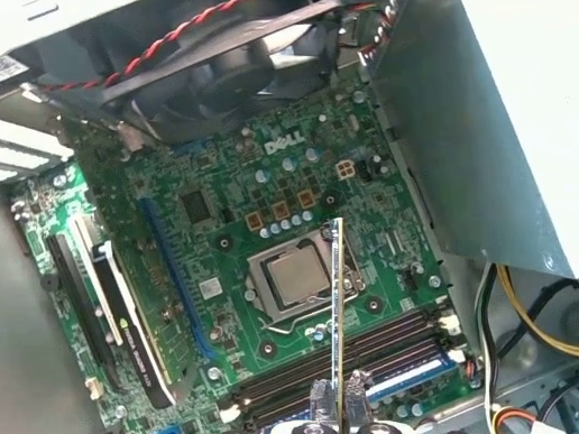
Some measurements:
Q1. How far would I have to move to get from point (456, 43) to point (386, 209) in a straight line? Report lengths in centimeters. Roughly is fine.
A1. 14

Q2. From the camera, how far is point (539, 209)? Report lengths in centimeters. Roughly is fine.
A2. 16

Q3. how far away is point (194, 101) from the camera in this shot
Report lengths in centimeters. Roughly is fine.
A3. 21

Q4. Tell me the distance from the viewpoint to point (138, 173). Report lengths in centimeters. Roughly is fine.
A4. 30

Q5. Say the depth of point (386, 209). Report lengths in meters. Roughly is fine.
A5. 0.29

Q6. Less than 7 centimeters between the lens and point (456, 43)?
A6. no

